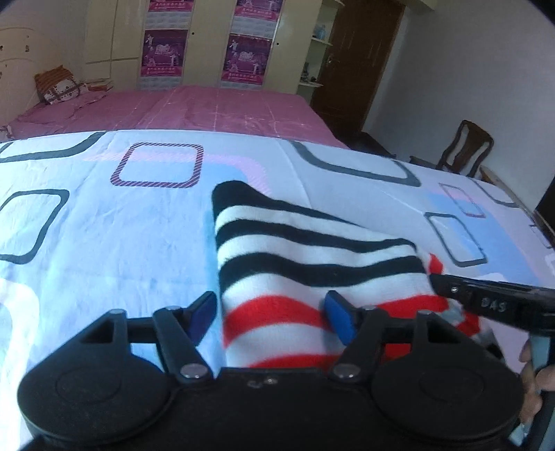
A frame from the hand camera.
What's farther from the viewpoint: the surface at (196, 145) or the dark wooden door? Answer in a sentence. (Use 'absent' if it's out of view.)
As for the surface at (196, 145) and the dark wooden door, the farther away is the dark wooden door.

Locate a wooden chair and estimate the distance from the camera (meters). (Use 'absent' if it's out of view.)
(466, 146), 1.65 m

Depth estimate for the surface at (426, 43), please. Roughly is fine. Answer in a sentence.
The surface at (426, 43) sits 1.84 m from the camera.

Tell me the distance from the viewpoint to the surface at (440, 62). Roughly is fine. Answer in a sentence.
Along the camera's viewing axis, the surface at (440, 62) is 1.75 m out.

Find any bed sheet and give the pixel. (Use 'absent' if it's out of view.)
(103, 226)

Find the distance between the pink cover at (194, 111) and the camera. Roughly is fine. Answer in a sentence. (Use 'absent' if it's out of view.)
The pink cover at (194, 111) appears at a camera distance of 1.09 m.

